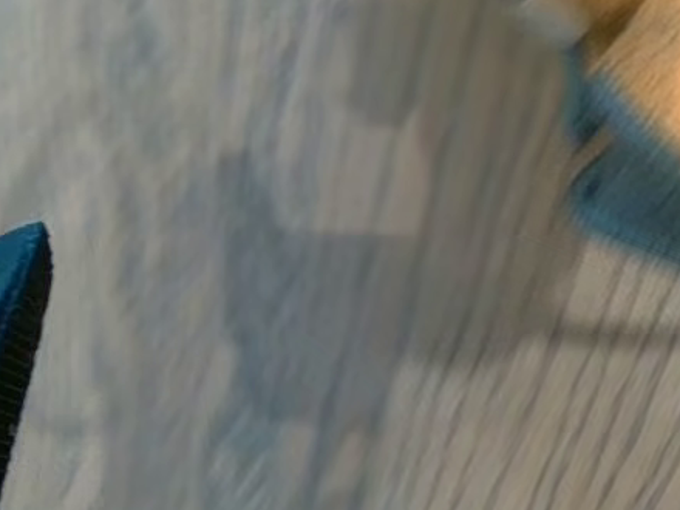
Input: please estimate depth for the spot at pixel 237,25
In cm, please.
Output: The spot at pixel 237,25 sits about 22.7 centimetres away.
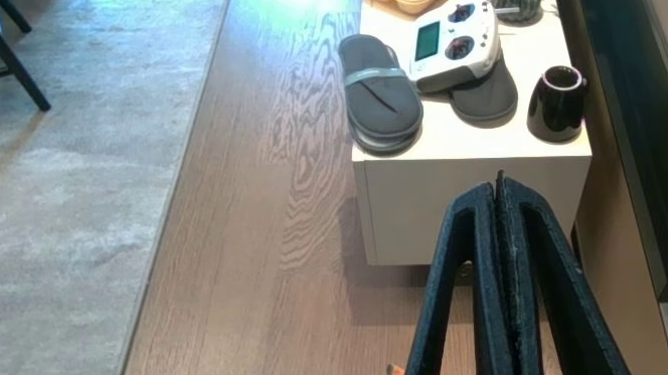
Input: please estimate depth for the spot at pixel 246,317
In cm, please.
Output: The spot at pixel 246,317 sits about 131.6 centimetres away.
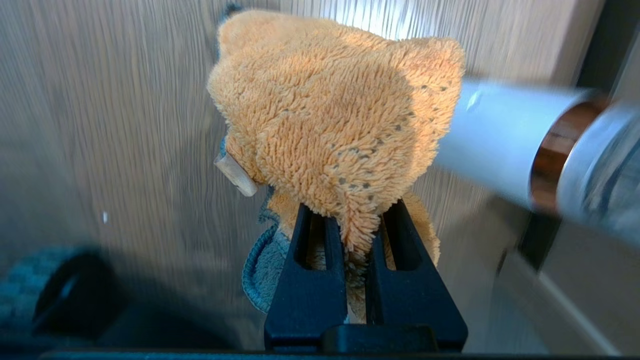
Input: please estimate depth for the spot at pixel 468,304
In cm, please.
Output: The spot at pixel 468,304 sits about 52.5 centimetres away.
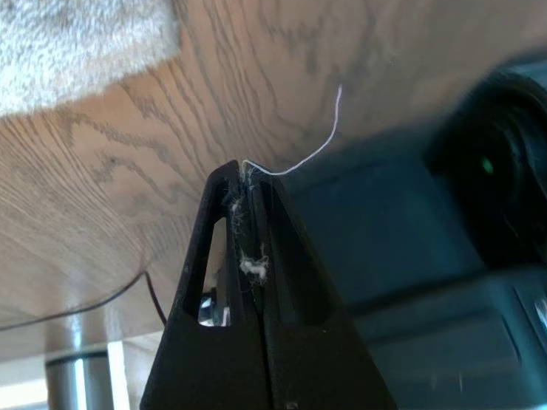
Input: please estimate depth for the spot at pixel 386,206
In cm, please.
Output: The spot at pixel 386,206 sits about 41.9 centimetres away.
